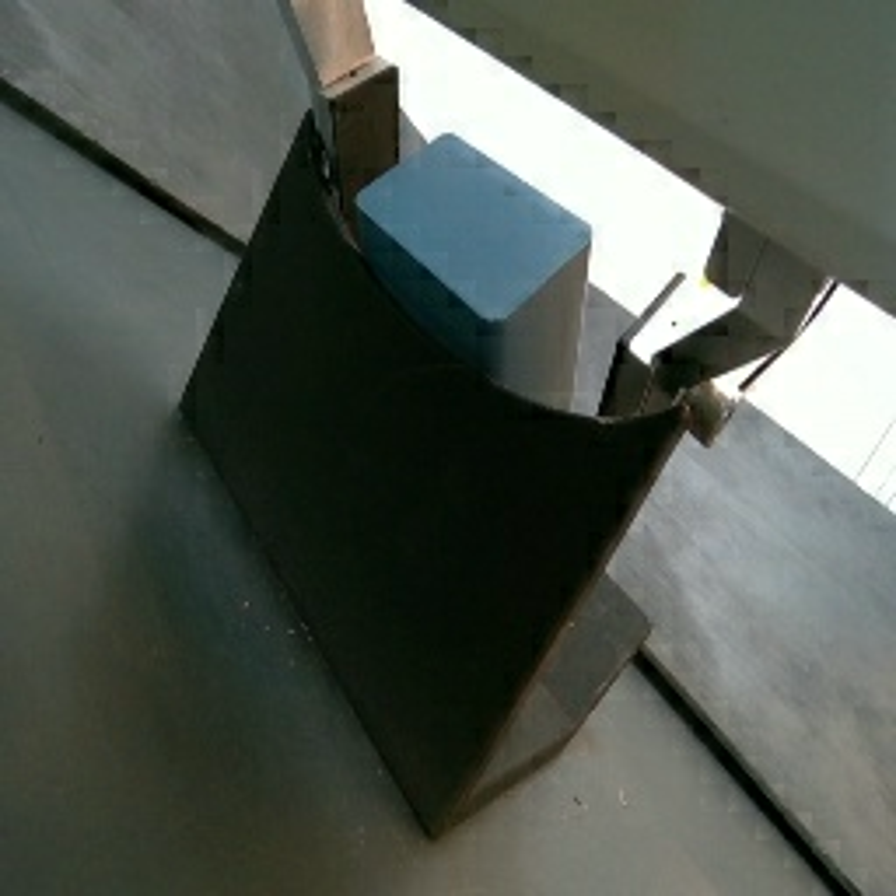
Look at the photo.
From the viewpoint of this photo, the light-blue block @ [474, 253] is 11.7 cm away.
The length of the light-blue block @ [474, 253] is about 5.7 cm.
